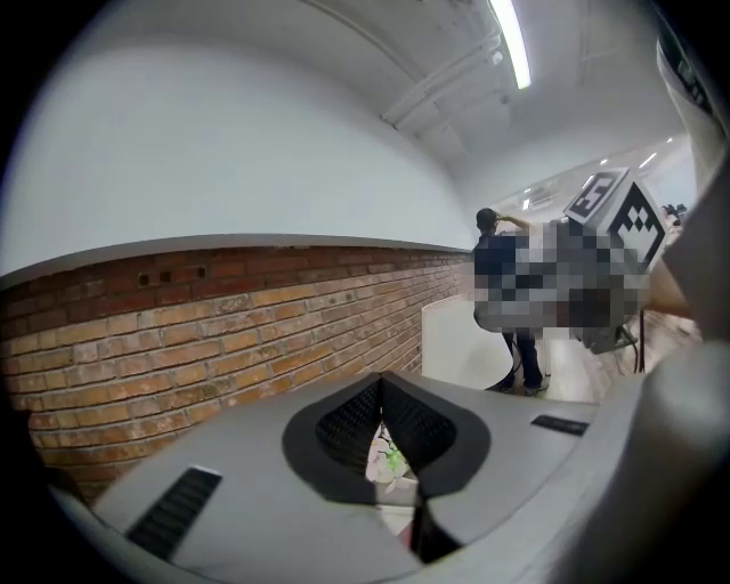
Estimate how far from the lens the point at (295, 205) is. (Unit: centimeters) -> approximately 50.3 cm
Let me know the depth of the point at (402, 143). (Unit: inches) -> approximately 53.1 in
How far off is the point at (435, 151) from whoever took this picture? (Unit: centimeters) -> approximately 211.5 cm
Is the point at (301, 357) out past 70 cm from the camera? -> no
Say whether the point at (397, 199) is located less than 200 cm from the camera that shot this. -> yes
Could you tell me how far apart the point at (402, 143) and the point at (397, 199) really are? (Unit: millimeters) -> approximately 939 mm
